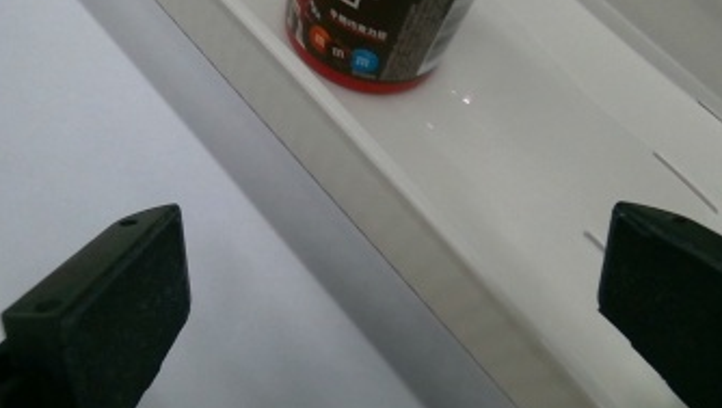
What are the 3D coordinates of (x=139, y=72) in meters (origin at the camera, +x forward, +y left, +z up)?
(0.158, 0.076, 0.045)

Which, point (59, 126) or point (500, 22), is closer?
point (59, 126)

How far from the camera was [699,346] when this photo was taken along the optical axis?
7.3cm

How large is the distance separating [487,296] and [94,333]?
0.09 m

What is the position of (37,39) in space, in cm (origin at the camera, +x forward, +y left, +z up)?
(15.3, 10.9, 5.5)

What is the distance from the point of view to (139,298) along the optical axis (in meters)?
0.07

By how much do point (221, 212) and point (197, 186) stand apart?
0.01 m

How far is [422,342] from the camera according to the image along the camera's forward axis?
0.15 m

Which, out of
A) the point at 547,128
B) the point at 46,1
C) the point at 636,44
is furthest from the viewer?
the point at 636,44

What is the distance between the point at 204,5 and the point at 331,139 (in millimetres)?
60

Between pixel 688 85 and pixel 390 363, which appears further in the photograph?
pixel 688 85

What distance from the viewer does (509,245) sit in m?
0.17

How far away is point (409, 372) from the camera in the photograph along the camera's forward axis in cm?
14.1

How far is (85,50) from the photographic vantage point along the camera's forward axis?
0.16 metres

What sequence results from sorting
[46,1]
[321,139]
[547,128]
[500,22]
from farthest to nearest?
[500,22] → [547,128] → [46,1] → [321,139]

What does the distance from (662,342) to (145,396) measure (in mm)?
115

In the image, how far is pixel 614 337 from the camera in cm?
16.3

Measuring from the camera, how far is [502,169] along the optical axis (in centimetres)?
18.2

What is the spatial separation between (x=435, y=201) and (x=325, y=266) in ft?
0.15

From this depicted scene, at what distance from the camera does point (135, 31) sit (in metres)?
0.17

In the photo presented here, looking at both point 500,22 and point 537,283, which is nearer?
point 537,283

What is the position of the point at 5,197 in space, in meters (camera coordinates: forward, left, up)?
(0.130, 0.101, 0.002)
